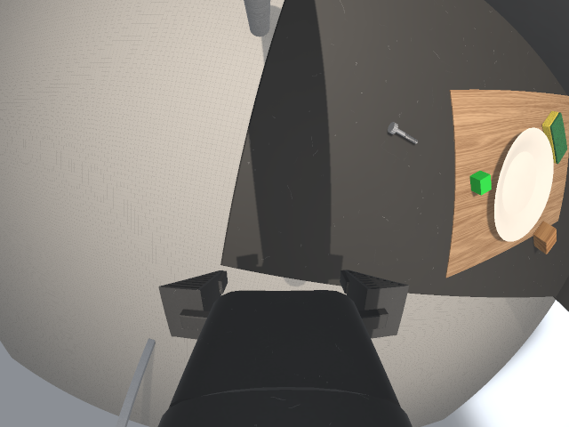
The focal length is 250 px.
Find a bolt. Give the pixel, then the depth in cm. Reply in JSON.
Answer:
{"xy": [394, 128], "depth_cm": 26.1}

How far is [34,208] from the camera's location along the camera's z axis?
113.0 centimetres

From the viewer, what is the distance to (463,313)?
1.762 metres

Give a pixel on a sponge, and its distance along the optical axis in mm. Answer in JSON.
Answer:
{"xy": [553, 135], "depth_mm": 252}

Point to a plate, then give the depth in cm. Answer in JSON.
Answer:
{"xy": [524, 185], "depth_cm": 31.1}

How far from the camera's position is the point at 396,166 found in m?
0.293

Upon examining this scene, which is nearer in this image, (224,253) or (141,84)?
(224,253)

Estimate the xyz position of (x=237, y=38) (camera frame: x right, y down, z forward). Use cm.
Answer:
(-21.1, -79.0, 92.6)

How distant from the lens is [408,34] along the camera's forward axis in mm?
227

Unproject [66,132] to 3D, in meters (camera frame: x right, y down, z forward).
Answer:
(-1.247, -0.460, 0.990)

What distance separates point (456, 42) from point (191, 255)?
55.83 inches

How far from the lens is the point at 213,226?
4.163ft

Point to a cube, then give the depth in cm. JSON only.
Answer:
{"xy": [545, 237], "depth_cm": 33.0}

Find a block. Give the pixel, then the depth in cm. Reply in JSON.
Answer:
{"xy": [480, 182], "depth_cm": 28.0}

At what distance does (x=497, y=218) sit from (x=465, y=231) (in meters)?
0.066

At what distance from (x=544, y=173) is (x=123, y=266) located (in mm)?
1898

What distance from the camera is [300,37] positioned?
0.229 meters

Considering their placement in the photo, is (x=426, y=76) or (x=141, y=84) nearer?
(x=426, y=76)

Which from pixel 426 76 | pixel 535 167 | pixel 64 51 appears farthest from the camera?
pixel 64 51

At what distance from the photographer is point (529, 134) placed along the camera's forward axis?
259mm

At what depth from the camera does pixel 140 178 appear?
1140 mm

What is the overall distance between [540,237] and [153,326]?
2.094m
